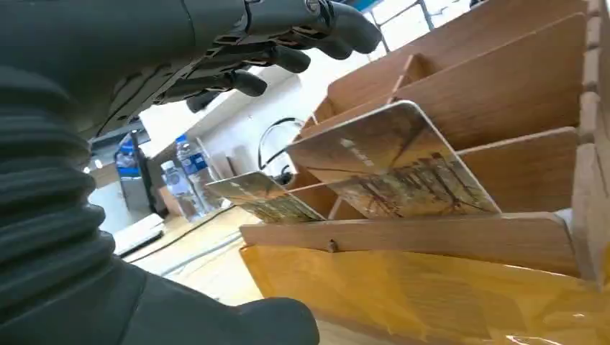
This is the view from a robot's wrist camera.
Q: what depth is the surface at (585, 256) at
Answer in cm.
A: I'd estimate 8.6 cm.
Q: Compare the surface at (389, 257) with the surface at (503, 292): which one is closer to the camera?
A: I'd say the surface at (503, 292).
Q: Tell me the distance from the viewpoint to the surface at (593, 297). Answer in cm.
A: Somewhere near 8.9 cm.
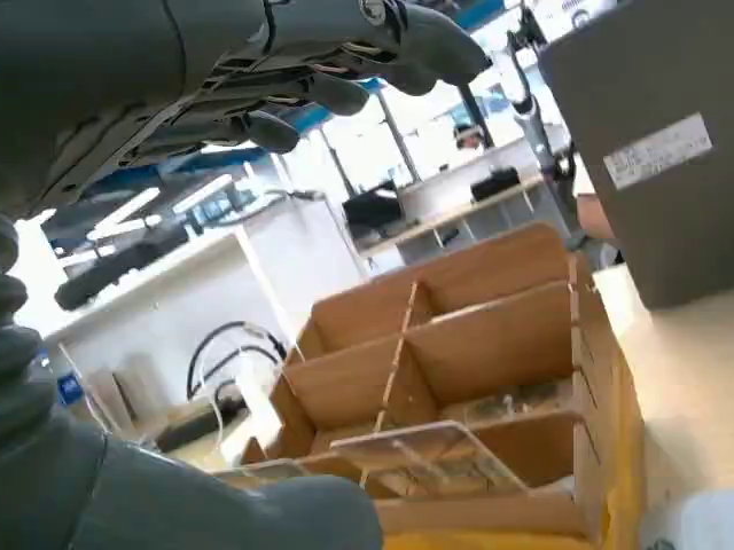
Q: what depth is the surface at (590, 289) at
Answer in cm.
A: I'd estimate 25.5 cm.
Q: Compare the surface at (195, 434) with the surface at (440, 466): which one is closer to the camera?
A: I'd say the surface at (440, 466).
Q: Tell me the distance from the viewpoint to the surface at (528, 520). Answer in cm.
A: Somewhere near 18.4 cm.
